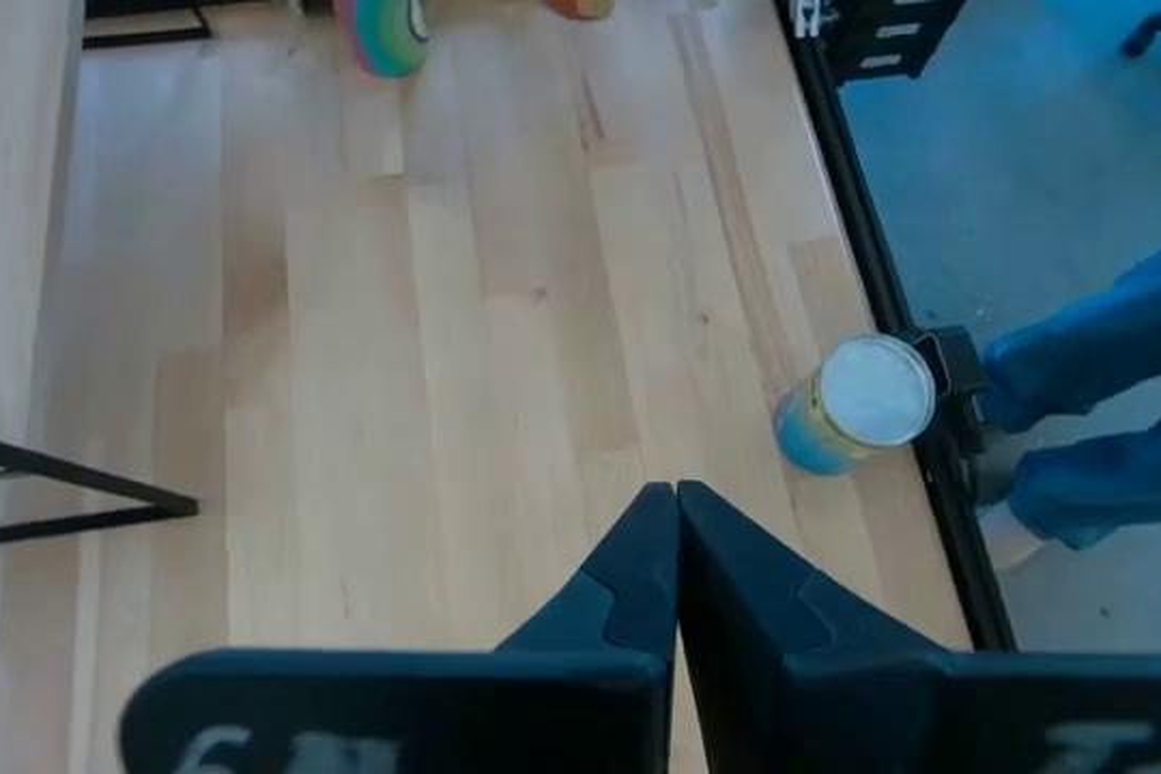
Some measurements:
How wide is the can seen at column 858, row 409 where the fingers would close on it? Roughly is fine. Maybe 6 centimetres.
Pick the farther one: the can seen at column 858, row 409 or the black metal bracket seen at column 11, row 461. The can sits farther back.
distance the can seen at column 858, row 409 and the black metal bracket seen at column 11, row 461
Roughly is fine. The distance is about 42 centimetres.
